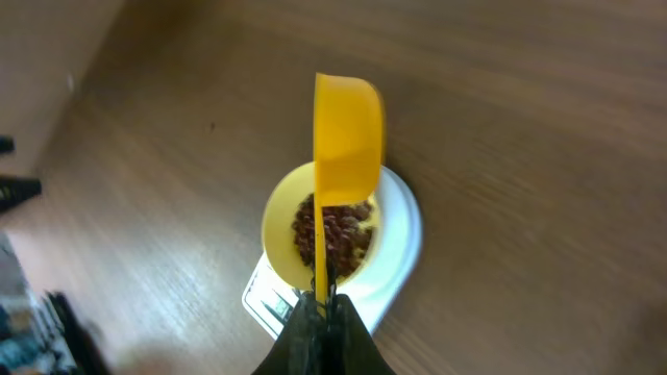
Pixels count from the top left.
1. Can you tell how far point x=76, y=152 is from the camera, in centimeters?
72.7 centimeters
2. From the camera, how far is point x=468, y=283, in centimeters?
31.2 centimeters
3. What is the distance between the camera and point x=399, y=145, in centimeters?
37.9 centimeters
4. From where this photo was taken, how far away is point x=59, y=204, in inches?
27.9 inches
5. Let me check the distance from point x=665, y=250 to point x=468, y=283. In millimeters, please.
145 millimeters
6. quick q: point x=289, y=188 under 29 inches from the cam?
Yes
